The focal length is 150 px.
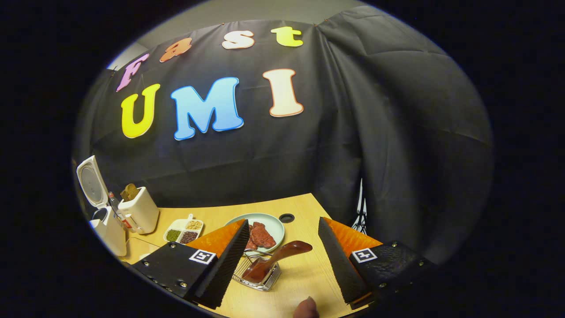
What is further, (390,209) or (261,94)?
(261,94)

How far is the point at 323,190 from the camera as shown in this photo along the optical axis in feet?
2.436

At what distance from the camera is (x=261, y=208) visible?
53.8cm

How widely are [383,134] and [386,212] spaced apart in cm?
40.1

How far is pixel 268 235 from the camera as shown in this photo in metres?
0.360

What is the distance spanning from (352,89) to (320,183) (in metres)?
0.587

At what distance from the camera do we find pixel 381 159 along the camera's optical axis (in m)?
0.517

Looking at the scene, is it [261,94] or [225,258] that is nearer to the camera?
[225,258]

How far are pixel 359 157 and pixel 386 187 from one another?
0.227 meters

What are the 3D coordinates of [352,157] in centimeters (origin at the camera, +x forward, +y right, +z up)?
(66.6, 35.2, 2.1)

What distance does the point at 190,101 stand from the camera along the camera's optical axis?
520 millimetres

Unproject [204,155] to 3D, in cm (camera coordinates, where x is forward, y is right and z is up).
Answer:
(60.9, -38.4, 3.2)

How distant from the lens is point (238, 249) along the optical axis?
0.096 meters

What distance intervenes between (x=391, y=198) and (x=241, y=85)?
0.924 metres

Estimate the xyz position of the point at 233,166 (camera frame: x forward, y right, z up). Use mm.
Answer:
(659, -244, -29)

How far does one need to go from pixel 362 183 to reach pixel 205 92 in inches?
37.94

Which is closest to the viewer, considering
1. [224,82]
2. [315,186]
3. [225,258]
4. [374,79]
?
[225,258]

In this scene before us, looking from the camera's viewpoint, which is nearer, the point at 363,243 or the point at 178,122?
the point at 363,243

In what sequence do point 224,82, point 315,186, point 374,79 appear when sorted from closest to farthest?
point 374,79 < point 224,82 < point 315,186

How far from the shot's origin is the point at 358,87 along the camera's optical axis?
0.524 m

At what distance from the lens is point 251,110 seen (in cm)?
62.3

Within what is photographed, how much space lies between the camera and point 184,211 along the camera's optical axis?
0.513 metres

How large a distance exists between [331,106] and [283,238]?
714 millimetres
